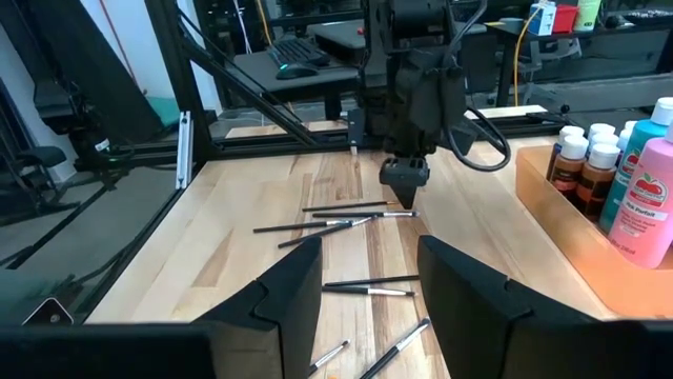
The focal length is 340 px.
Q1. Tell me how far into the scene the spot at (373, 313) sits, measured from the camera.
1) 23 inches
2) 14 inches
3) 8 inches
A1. 2)

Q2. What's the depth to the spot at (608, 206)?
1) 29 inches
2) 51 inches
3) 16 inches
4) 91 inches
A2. 3)

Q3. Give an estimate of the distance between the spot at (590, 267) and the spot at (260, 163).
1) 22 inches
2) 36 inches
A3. 1)

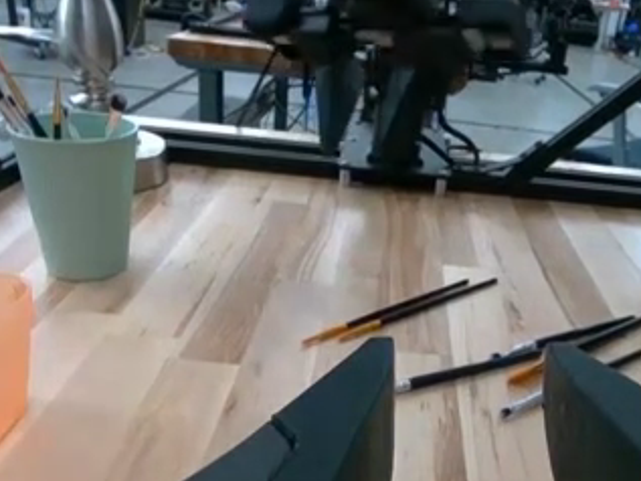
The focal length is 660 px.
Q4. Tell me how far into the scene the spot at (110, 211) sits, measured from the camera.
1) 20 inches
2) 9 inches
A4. 1)

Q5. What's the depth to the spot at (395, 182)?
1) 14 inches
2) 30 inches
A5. 2)

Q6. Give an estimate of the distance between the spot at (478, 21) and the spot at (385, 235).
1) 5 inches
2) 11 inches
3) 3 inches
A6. 2)

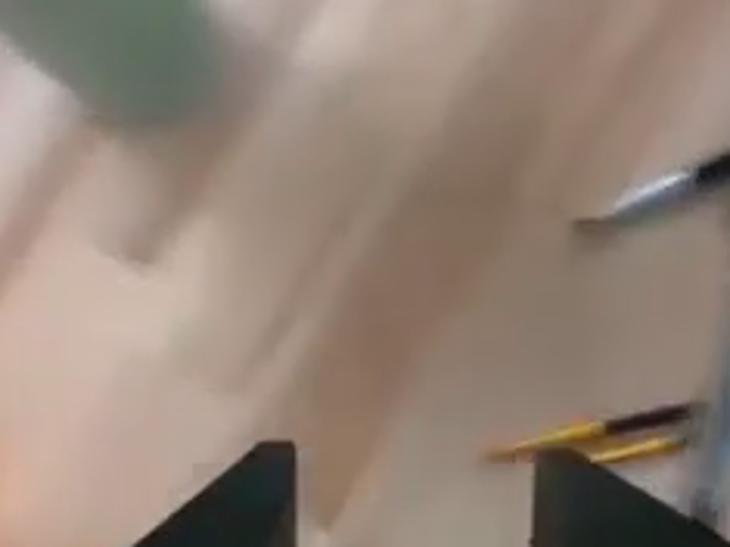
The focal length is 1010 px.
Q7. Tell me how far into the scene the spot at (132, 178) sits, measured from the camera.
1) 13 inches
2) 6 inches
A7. 1)

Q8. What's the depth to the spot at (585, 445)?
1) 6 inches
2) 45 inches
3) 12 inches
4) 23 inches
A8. 3)

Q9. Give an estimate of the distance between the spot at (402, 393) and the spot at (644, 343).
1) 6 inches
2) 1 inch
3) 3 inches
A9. 3)

